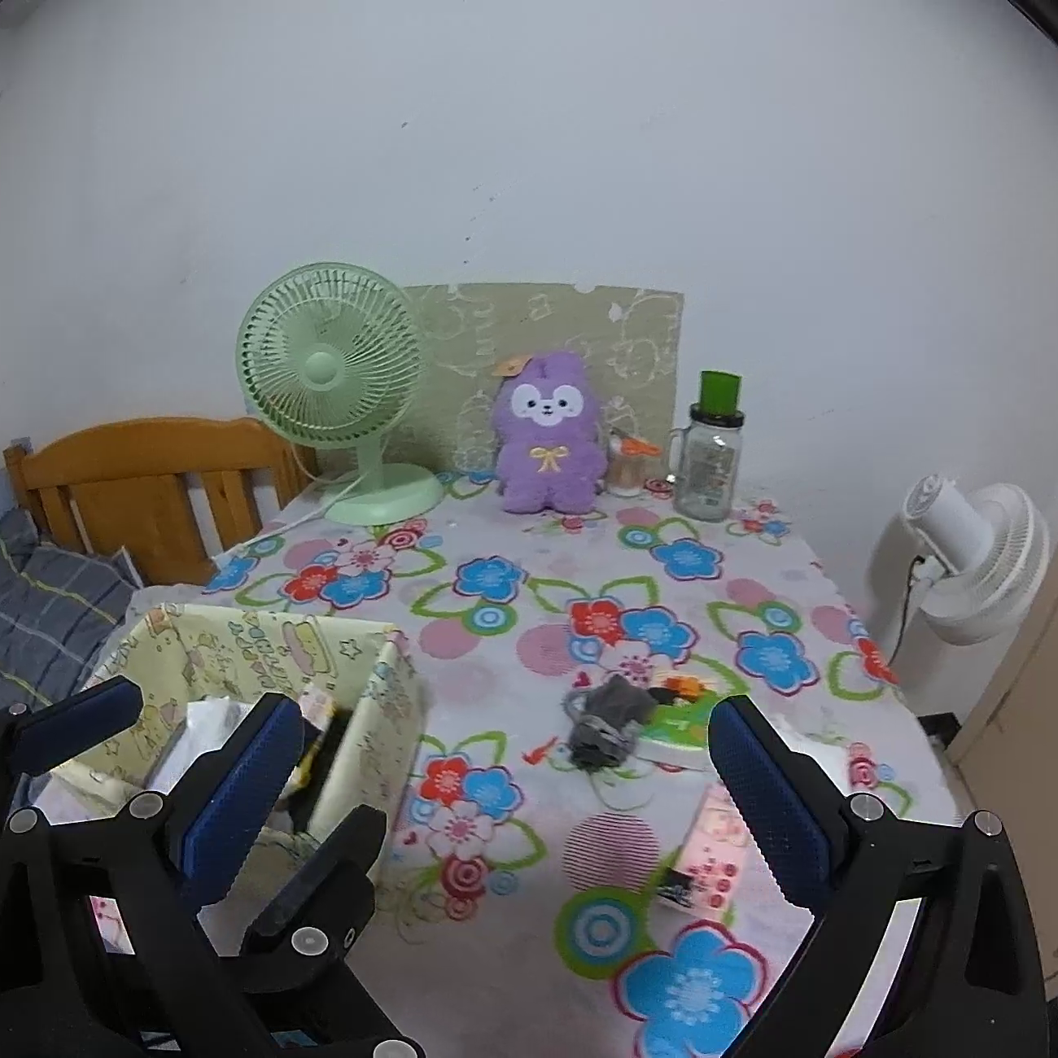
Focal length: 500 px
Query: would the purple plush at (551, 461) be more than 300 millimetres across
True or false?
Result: false
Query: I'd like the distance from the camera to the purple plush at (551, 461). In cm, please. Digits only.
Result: 60
